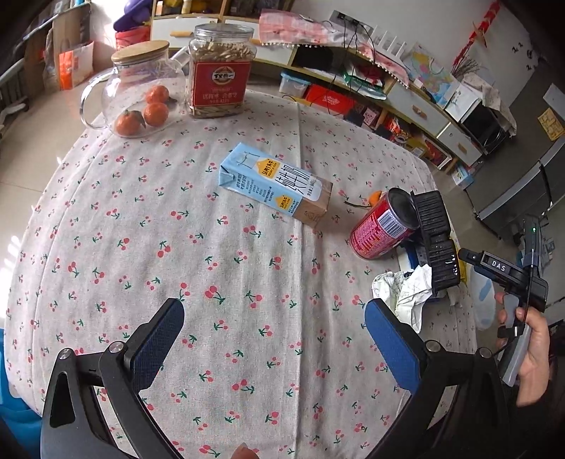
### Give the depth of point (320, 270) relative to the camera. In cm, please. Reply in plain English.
22.6 cm or so.

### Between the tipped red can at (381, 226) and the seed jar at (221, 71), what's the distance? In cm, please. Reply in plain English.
My estimate is 28.2 cm.

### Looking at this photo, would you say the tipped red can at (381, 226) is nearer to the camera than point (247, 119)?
yes

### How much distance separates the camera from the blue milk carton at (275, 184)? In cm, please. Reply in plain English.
Roughly 20.8 cm from the viewpoint.

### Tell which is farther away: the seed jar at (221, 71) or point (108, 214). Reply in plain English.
That's the seed jar at (221, 71).

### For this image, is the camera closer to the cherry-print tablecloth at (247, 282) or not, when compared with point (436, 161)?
yes

